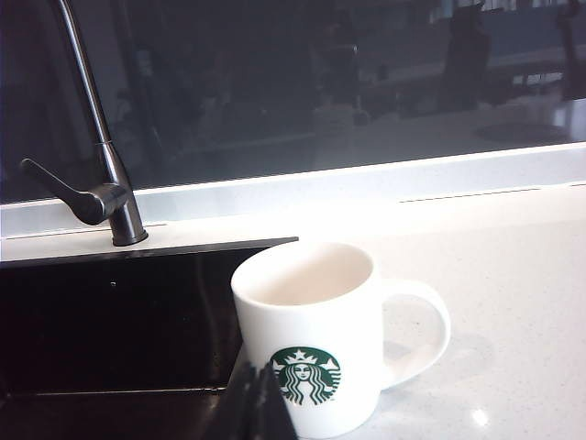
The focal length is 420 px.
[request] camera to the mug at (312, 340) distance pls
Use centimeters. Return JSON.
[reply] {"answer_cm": 21}
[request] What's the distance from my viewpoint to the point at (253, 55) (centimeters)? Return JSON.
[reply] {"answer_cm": 57}
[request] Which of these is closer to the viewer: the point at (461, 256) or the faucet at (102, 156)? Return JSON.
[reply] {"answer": "point at (461, 256)"}
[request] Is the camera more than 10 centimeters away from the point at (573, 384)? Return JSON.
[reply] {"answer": true}
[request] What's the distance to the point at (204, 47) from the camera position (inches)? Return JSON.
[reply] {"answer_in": 23}
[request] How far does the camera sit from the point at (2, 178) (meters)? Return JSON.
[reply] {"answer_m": 0.67}
